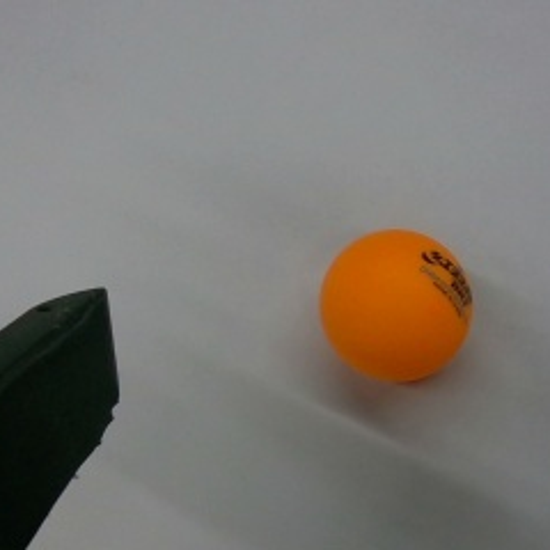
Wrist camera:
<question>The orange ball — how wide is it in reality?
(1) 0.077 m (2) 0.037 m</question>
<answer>2</answer>
